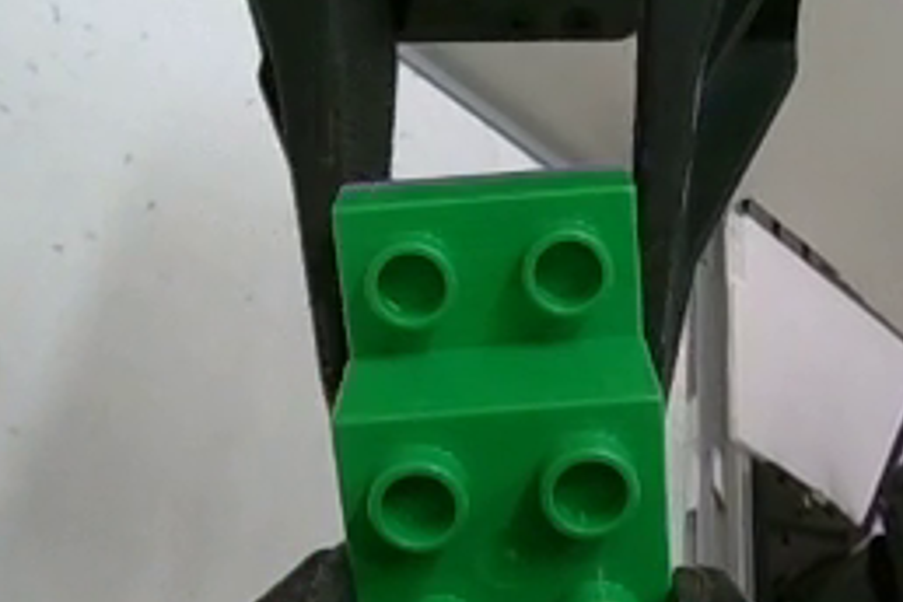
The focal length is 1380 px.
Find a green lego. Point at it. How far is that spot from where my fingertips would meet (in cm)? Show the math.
Where the fingertips would meet: pixel (519, 591), depth: about 14.9 cm
Green lego: pixel (498, 425), depth: about 13.3 cm
Forward = object depth - fingertip depth = 13.3 - 14.9 = -1.6 cm
Right of the fingertips: about -0.1 cm
Down from the fingertips: about -1.8 cm
Straight-line distance = sqrt(forward^2 + right^2 + down^2) = sqrt((-1.6)^2 + (-0.1)^2 + (-1.8)^2) = 2.4 cm
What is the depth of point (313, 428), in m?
0.548
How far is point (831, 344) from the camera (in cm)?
88.7
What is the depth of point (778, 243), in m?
0.901
